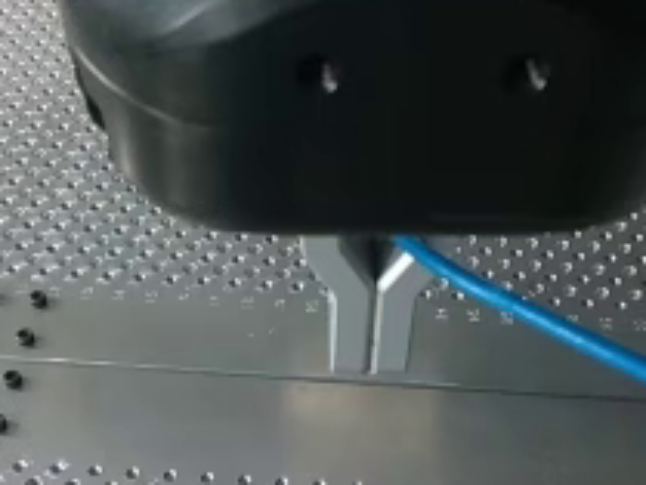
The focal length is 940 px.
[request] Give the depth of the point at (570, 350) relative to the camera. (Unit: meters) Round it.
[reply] 0.56 meters
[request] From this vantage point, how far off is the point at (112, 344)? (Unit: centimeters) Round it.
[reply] 55 centimeters
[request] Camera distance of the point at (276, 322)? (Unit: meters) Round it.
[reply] 0.57 meters
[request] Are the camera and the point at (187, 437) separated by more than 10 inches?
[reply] Yep
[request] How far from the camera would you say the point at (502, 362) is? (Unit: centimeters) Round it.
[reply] 55 centimeters
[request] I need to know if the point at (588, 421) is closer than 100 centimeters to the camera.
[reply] Yep
